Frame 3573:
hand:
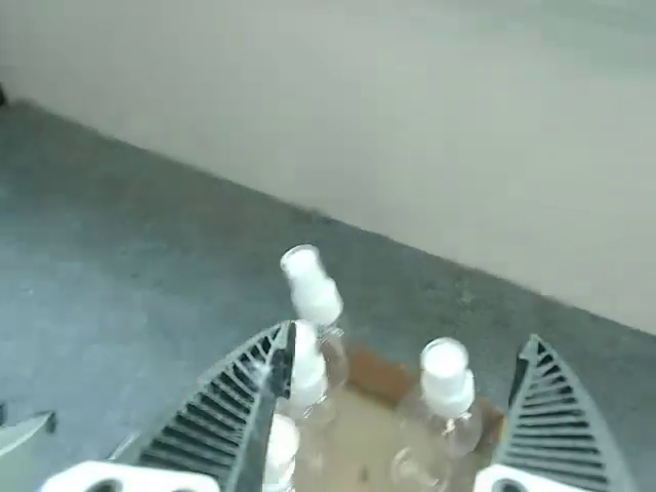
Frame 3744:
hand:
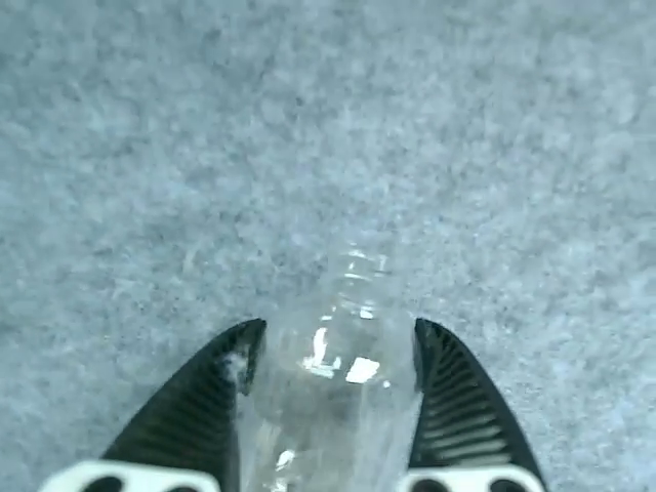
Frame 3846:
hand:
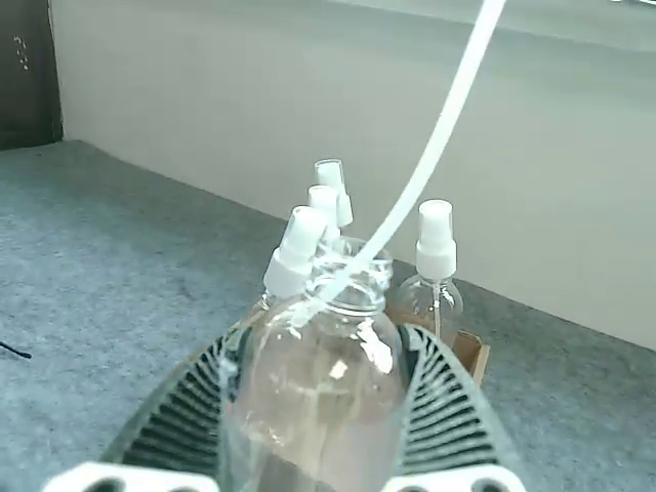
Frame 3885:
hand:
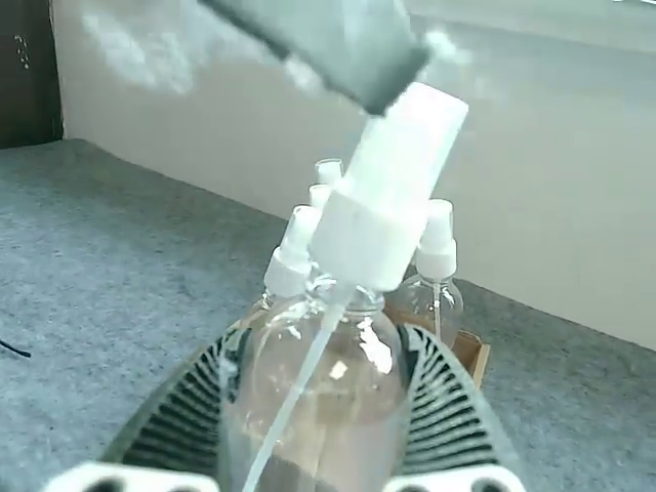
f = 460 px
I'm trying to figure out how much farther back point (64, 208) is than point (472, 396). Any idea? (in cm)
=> 40.8
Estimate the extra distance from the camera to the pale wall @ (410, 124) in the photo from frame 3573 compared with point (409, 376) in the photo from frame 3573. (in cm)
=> 6.2
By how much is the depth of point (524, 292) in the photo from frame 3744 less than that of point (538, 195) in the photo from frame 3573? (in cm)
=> 22.4
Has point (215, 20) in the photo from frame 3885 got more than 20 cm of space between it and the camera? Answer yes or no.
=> Yes
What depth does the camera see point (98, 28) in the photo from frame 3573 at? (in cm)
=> 44.9
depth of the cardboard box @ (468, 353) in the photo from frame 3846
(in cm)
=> 32.9
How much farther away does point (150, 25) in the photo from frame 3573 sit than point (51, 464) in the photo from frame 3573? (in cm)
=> 13.4
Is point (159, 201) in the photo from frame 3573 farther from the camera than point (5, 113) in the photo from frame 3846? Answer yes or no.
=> No
